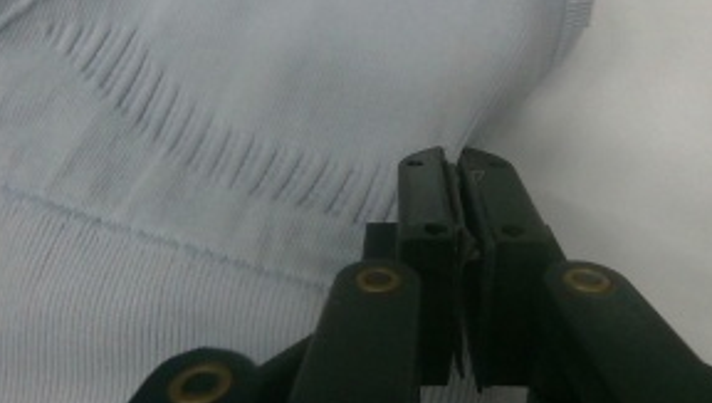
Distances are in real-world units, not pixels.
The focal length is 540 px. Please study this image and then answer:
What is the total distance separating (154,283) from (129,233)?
0.057 ft

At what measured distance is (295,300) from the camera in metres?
0.13

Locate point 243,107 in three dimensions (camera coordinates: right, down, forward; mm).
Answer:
(-33, -28, 161)

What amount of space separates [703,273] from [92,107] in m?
0.18

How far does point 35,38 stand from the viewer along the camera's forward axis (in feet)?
0.58

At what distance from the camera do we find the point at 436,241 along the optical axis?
78 mm

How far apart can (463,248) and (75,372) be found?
103 millimetres

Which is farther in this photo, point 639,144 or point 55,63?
point 55,63

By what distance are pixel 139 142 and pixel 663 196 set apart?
14.8cm

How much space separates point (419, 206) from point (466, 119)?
0.192 feet

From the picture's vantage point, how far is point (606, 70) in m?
0.15

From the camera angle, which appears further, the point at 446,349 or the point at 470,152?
the point at 470,152

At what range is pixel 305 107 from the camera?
157mm

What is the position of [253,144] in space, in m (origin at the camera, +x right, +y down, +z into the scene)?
(-0.029, -0.016, 0.155)

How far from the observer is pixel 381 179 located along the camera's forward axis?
0.14 meters

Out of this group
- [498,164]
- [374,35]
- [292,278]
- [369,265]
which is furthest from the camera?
[374,35]

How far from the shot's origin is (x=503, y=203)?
0.281ft

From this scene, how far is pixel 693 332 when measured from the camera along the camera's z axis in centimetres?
12.3

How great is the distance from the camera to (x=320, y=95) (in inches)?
6.20

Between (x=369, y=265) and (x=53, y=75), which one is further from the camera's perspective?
(x=53, y=75)

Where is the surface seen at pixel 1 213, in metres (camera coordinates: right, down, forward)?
(-0.099, 0.003, 0.159)

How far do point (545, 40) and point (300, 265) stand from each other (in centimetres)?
8.8

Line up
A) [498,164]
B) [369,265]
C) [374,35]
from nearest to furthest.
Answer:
[369,265]
[498,164]
[374,35]
